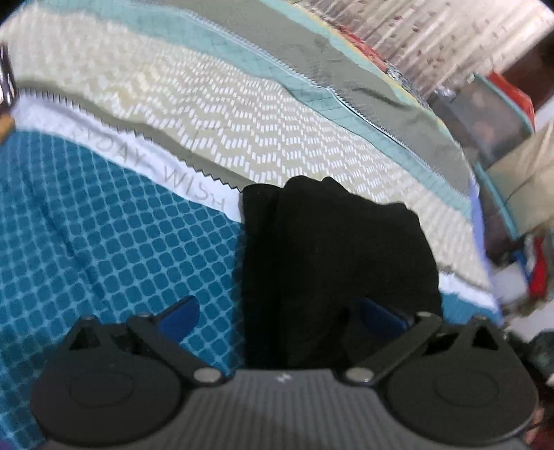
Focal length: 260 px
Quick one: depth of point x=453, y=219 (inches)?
Maybe 23.2 in.
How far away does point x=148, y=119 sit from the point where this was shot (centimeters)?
Somewhere near 19.6 cm.
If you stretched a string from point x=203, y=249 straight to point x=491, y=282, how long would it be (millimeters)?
Somewhere around 756 mm.
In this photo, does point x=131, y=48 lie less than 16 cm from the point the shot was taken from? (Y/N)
N.
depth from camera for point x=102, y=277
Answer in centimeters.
Around 12.3 cm.
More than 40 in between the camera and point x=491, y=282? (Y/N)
N.
